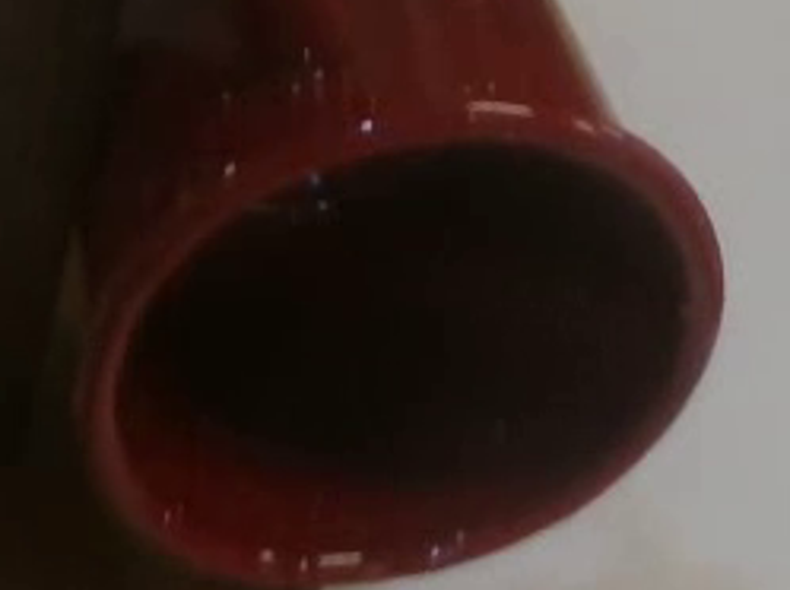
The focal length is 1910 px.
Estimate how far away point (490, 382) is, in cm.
33.0
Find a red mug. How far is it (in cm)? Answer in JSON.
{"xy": [404, 296], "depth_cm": 34.4}
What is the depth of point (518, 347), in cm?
32.9
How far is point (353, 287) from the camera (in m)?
0.346
